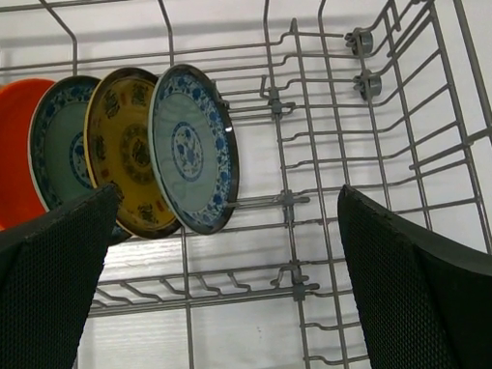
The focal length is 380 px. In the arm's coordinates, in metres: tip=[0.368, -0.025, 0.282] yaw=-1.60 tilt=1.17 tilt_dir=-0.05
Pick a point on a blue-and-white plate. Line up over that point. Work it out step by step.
Blue-and-white plate: at (191, 145)
Going straight down, the gripper lands at: (219, 230)
Gap right in the image ≈ -0.027 m
Gap up in the image ≈ 0.074 m
Image right, in the arm's axes = (cos(yaw), sin(yaw)) = (cos(-1.60), sin(-1.60)) = (-0.029, -1.000)
Image up, in the arm's axes = (-sin(yaw), cos(yaw)) = (1.000, -0.029)
Move = gap right × image right + gap up × image up = -0.027 × (-0.029, -1.000) + 0.074 × (1.000, -0.029) = (0.075, 0.025) m
New position = tip + move = (0.368, -0.025) + (0.075, 0.025) = (0.443, 0.000) m
Length of the move = √(0.075² + 0.025²) = 0.079 m
Lined up before moving (within 0.02 m)? 0.079 ≥ 0.02, so no
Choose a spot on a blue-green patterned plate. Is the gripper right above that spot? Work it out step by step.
Blue-green patterned plate: at (61, 145)
Going straight down, the gripper lands at: (219, 230)
Gap right in the image ≈ -0.132 m
Gap up in the image ≈ 0.062 m
Image right, in the arm's axes = (cos(yaw), sin(yaw)) = (cos(-1.60), sin(-1.60)) = (-0.029, -1.000)
Image up, in the arm's axes = (-sin(yaw), cos(yaw)) = (1.000, -0.029)
Move = gap right × image right + gap up × image up = -0.132 × (-0.029, -1.000) + 0.062 × (1.000, -0.029) = (0.066, 0.130) m
New position = tip + move = (0.368, -0.025) + (0.066, 0.130) = (0.434, 0.105) m
Length of the move = √(0.066² + 0.130²) = 0.146 m
Lined up (within 0.02 m)? 0.146 ≥ 0.02, so no
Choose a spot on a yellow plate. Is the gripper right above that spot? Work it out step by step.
Yellow plate: at (129, 150)
Going straight down, the gripper lands at: (219, 230)
Gap right in the image ≈ -0.080 m
Gap up in the image ≈ 0.064 m
Image right, in the arm's axes = (cos(yaw), sin(yaw)) = (cos(-1.60), sin(-1.60)) = (-0.029, -1.000)
Image up, in the arm's axes = (-sin(yaw), cos(yaw)) = (1.000, -0.029)
Move = gap right × image right + gap up × image up = -0.080 × (-0.029, -1.000) + 0.064 × (1.000, -0.029) = (0.066, 0.078) m
New position = tip + move = (0.368, -0.025) + (0.066, 0.078) = (0.434, 0.053) m
Length of the move = √(0.066² + 0.078²) = 0.102 m
Lined up (within 0.02 m)? 0.102 ≥ 0.02, so no
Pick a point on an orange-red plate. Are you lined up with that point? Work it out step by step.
Orange-red plate: at (8, 150)
Going straight down, the gripper lands at: (219, 230)
Gap right in the image ≈ -0.171 m
Gap up in the image ≈ 0.056 m
Image right, in the arm's axes = (cos(yaw), sin(yaw)) = (cos(-1.60), sin(-1.60)) = (-0.029, -1.000)
Image up, in the arm's axes = (-sin(yaw), cos(yaw)) = (1.000, -0.029)
Move = gap right × image right + gap up × image up = -0.171 × (-0.029, -1.000) + 0.056 × (1.000, -0.029) = (0.061, 0.169) m
New position = tip + move = (0.368, -0.025) + (0.061, 0.169) = (0.429, 0.144) m
Length of the move = √(0.061² + 0.169²) = 0.180 m
Lined up (within 0.02 m)? 0.180 ≥ 0.02, so no
